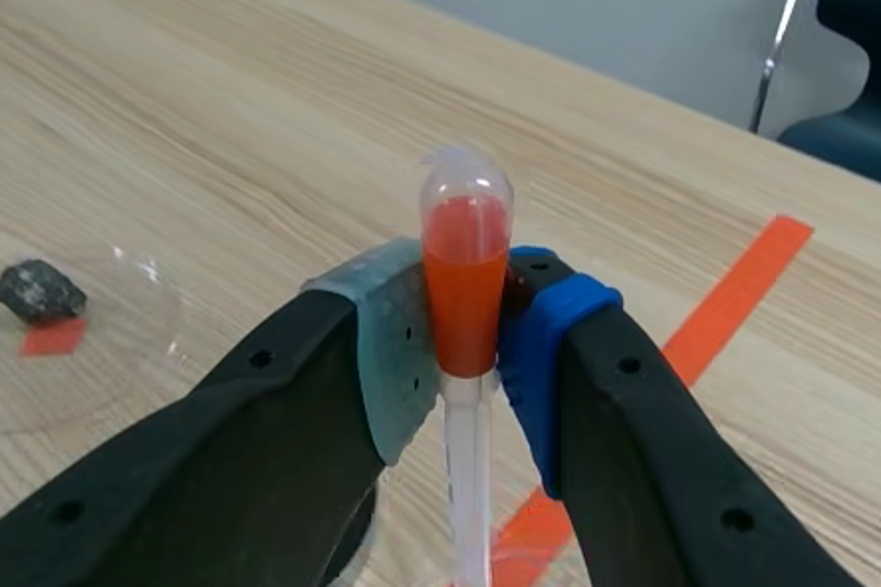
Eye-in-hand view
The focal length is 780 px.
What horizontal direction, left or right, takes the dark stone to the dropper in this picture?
Right.
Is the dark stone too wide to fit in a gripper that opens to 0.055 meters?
No.
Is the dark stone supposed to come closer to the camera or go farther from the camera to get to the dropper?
Closer.
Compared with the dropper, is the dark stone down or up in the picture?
Down.
